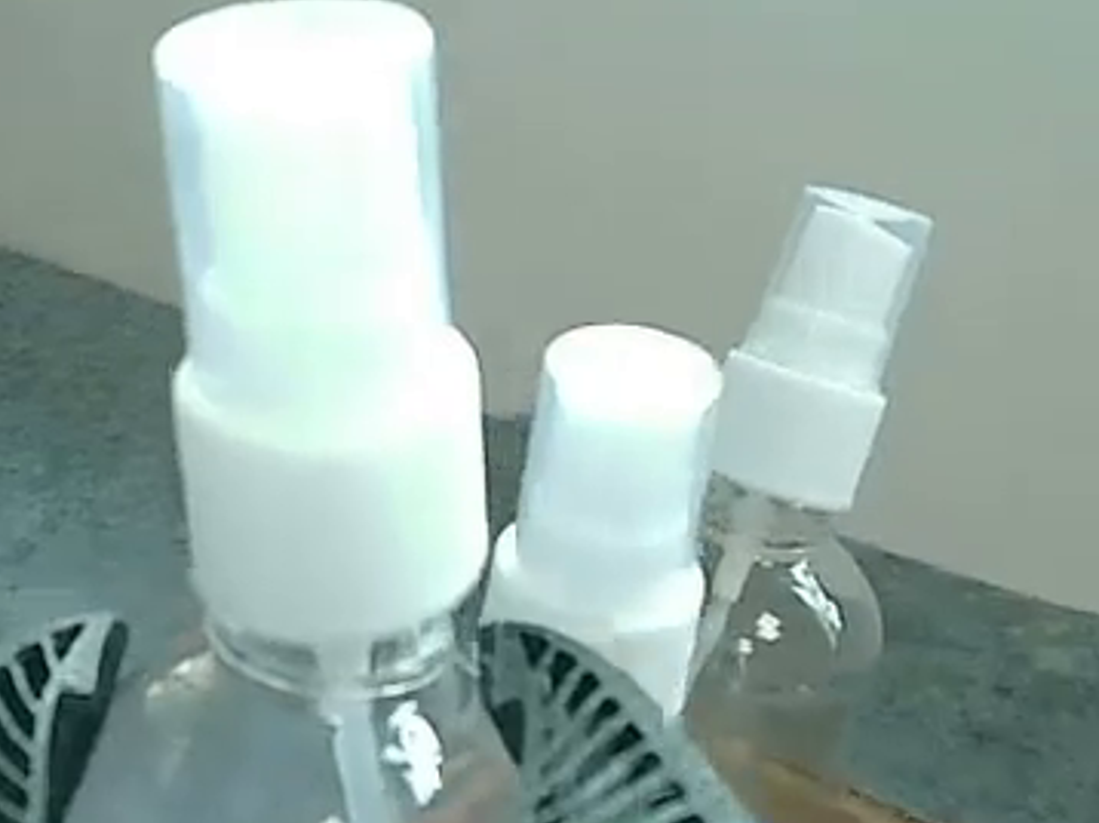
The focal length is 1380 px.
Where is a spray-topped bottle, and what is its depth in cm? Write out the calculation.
Location: (793, 631)
Edges: (773, 755), (837, 190)
Size in the image = √((837 - 773)² + (755 - 190)²) = 569 px
Actual size ≈ 7.9 cm
Depth = focal length × actual size / size in the image = 1380 × 7.9 / 569 = 19.2 cm
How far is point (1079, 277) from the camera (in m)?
0.336
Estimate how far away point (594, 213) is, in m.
0.400
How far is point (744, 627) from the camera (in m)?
0.191
